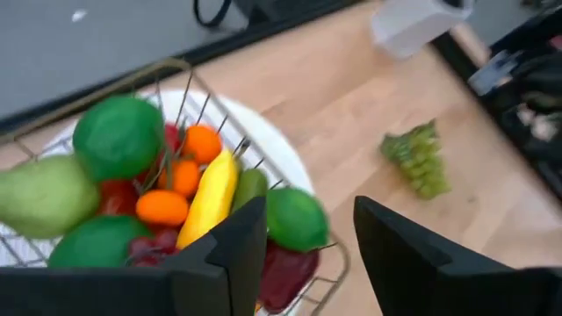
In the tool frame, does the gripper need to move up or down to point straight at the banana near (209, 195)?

down

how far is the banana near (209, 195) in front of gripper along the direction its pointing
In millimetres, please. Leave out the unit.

138

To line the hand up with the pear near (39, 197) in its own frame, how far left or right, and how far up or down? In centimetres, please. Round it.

left: 20 / down: 4

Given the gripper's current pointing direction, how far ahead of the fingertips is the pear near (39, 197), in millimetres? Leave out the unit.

95

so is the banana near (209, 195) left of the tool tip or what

yes

